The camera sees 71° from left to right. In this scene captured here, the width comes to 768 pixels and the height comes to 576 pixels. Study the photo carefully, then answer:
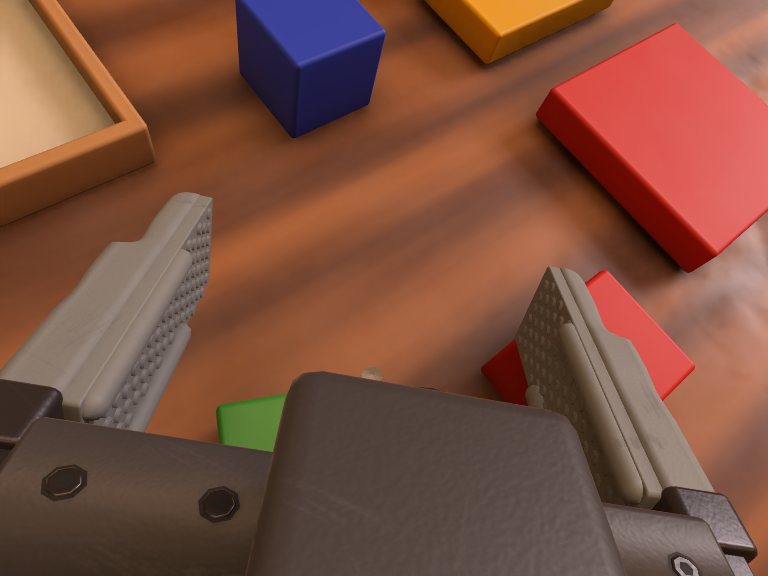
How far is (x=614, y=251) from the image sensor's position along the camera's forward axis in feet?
0.81

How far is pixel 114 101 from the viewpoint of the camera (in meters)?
0.20

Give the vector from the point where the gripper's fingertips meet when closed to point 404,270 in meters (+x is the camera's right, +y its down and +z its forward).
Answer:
(0.011, -0.003, 0.063)

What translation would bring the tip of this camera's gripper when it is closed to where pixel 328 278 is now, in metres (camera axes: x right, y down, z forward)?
(-0.020, 0.001, 0.054)

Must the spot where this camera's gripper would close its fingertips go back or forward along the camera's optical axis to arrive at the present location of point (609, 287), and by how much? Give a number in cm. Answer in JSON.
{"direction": "forward", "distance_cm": 2.7}

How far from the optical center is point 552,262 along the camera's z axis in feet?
0.78

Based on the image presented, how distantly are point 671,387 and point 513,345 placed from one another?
51 millimetres

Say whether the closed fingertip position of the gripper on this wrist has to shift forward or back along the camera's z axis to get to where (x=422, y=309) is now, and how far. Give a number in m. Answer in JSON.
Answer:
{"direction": "forward", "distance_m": 0.057}

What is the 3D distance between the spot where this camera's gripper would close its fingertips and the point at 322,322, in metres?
0.05

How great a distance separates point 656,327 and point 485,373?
0.201ft

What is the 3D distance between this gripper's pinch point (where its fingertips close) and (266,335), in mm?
61

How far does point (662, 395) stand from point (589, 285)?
4.1cm

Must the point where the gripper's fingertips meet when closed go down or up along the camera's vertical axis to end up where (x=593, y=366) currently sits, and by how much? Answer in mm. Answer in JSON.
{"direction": "down", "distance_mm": 22}

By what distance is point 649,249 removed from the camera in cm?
25.1

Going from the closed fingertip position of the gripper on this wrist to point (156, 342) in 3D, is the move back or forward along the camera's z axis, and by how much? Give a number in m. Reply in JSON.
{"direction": "back", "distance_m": 0.040}

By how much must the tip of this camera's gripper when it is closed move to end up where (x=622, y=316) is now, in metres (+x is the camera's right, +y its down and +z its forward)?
(0.082, 0.014, 0.023)

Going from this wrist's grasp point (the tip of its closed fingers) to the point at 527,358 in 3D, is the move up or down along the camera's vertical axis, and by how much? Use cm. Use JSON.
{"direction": "down", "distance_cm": 2.5}

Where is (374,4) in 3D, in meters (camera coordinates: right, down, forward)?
(-0.005, -0.149, 0.284)

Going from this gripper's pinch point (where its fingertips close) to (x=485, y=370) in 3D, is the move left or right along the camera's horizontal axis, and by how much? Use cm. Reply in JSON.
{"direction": "right", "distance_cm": 4.1}

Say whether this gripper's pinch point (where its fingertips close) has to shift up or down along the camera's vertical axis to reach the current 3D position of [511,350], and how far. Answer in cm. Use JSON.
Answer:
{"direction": "down", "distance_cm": 2.6}
